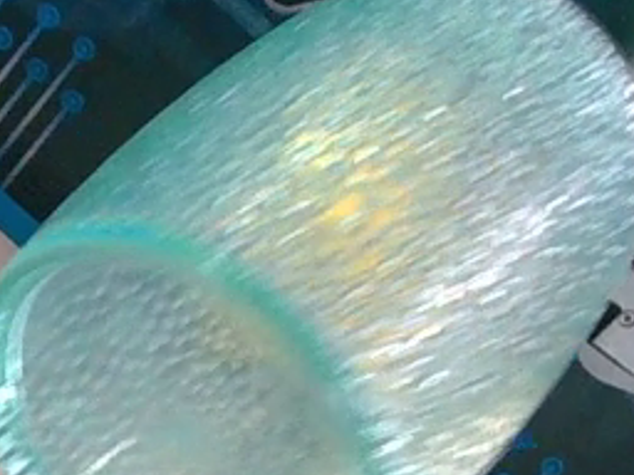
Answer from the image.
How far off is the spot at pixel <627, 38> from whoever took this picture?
31.1 cm
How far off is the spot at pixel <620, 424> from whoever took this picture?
75.8 cm
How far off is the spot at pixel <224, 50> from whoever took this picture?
73.9 cm
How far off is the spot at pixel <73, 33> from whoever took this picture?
75.6 cm
